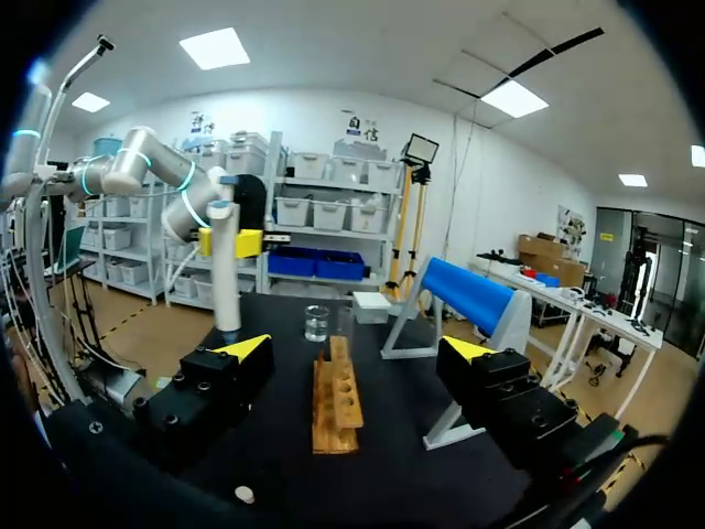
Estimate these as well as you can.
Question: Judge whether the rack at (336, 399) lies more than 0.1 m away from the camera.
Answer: yes

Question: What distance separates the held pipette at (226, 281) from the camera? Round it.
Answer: 0.2 m

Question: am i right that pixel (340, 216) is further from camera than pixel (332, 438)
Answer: yes

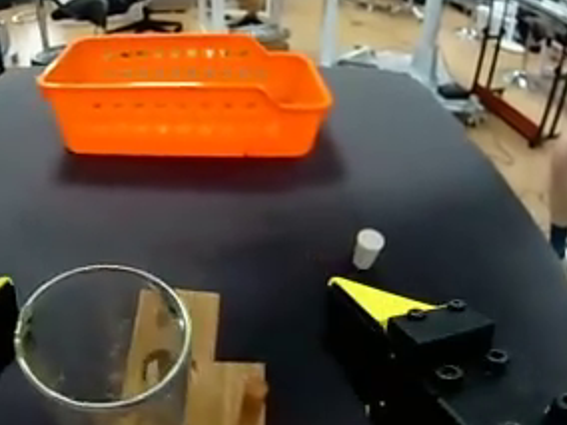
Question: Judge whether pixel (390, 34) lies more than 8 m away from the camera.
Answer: no

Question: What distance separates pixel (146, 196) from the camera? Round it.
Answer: 0.4 m

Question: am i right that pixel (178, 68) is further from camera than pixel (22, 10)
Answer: no

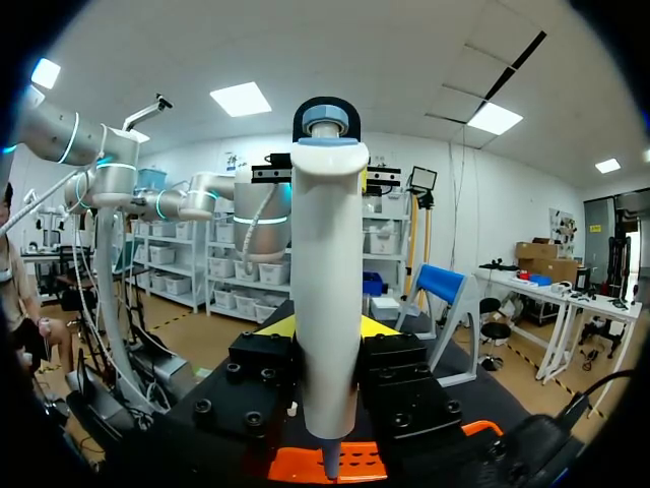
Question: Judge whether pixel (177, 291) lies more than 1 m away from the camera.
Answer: yes

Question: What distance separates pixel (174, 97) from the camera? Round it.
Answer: 1.6 m

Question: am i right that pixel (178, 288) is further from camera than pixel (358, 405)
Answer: yes

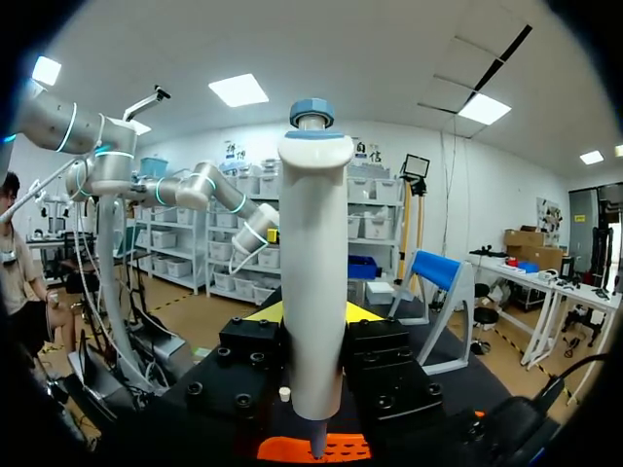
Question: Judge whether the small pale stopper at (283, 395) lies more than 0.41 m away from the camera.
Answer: no

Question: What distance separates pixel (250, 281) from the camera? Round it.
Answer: 2.3 m

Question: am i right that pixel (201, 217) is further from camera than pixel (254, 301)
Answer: yes

